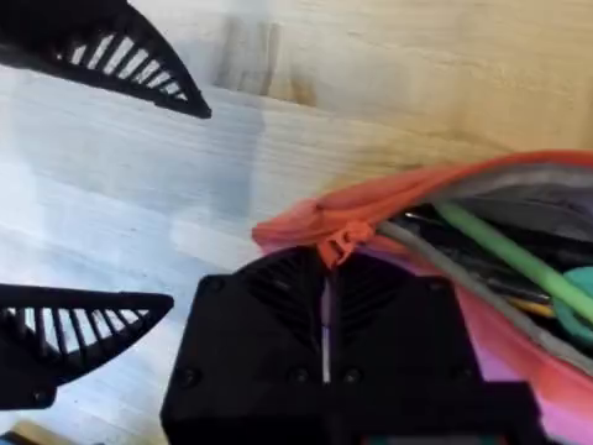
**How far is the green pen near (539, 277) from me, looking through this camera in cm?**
Roughly 21.1 cm.

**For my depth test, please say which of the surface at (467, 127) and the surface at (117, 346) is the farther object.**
That would be the surface at (467, 127).

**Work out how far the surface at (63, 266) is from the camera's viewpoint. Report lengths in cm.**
Depth: 34.2 cm.

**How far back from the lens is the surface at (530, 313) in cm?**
22.1 cm from the camera.

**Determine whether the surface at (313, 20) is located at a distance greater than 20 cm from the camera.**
yes

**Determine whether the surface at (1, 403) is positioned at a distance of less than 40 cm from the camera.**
yes

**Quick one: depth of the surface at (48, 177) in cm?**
It's roughly 34.4 cm from the lens.

